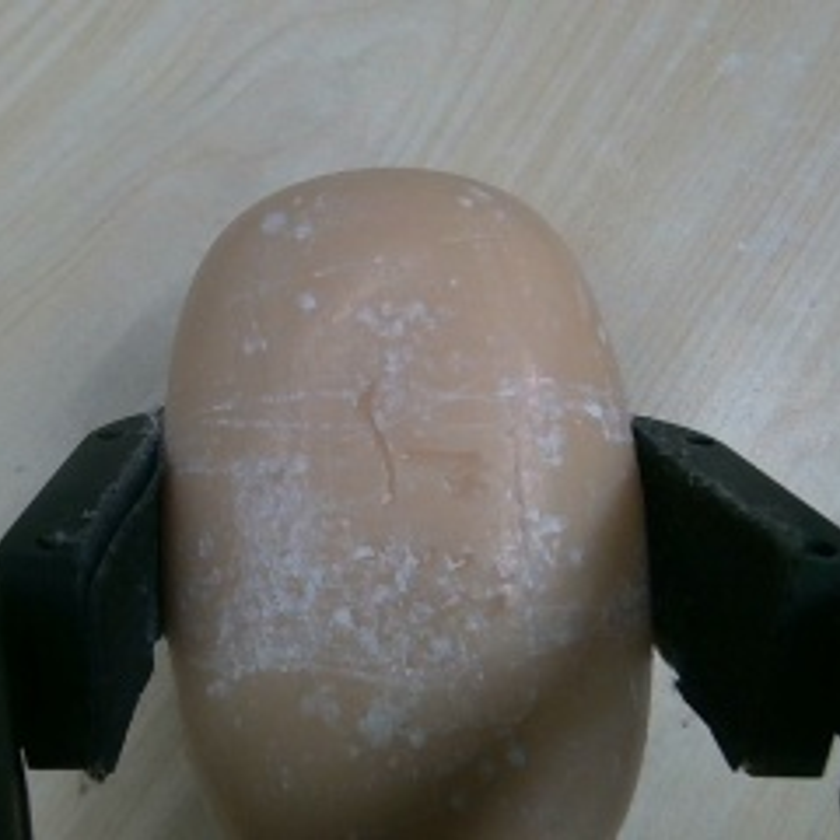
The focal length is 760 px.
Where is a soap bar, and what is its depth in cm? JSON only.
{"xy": [407, 586], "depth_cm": 7.2}
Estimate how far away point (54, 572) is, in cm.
6.6
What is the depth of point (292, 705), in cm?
7.2
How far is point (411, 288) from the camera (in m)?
0.081
